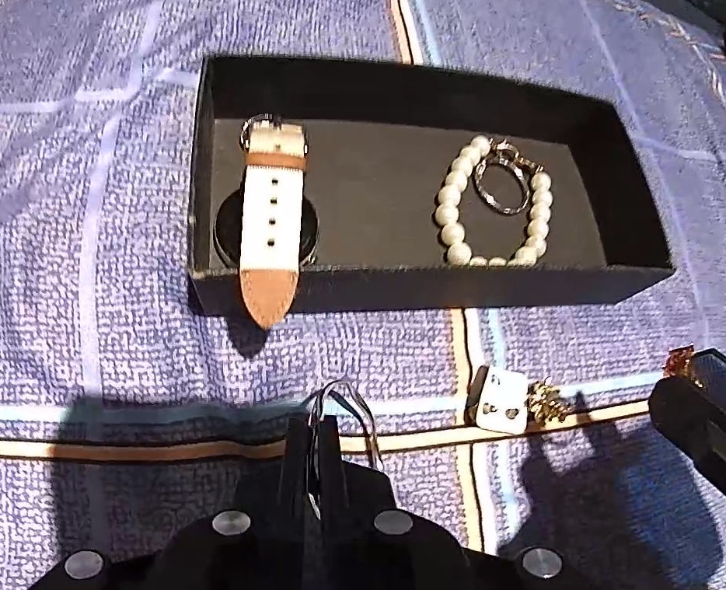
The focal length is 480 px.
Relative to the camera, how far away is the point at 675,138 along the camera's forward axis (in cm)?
27.9

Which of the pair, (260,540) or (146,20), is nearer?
(260,540)

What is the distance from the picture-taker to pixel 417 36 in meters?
0.249

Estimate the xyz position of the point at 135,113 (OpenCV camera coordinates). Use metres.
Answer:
(-0.100, -0.083, 0.186)

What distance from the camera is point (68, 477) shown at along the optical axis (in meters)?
0.132

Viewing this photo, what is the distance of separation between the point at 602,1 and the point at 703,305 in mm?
269

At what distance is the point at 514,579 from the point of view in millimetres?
66

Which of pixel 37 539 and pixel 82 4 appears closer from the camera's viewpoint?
pixel 37 539

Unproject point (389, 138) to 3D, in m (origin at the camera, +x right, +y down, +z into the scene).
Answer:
(0.013, -0.073, 0.216)

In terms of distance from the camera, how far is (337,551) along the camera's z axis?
0.075 metres

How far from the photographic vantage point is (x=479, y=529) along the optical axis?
163 millimetres

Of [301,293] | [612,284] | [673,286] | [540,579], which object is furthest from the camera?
[673,286]

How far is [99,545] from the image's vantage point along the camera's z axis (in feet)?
0.416

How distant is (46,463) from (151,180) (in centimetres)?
11.9

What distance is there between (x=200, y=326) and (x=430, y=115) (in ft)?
0.467

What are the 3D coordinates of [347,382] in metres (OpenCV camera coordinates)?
(-0.006, 0.032, 0.171)

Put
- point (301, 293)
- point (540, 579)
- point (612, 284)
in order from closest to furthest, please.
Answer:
point (540, 579), point (301, 293), point (612, 284)

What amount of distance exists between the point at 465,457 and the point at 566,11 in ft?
1.076

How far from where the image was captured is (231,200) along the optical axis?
7.09 inches

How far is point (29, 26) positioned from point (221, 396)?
0.241 metres

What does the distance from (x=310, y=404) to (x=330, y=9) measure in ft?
0.698

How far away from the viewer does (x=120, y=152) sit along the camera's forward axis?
0.582 feet

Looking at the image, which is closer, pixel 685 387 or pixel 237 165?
pixel 685 387
